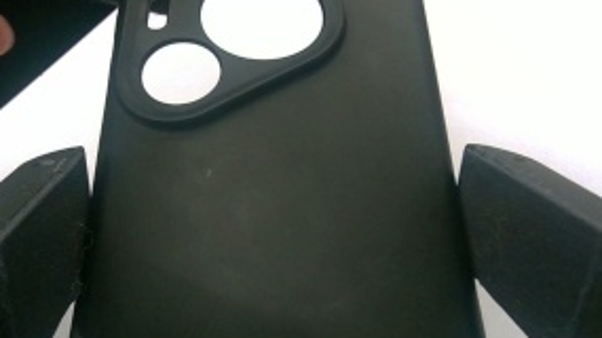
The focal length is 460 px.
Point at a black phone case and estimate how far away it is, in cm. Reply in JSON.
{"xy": [279, 315], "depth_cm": 8.1}
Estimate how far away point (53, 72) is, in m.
0.42
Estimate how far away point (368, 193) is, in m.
0.09
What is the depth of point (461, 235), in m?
0.09
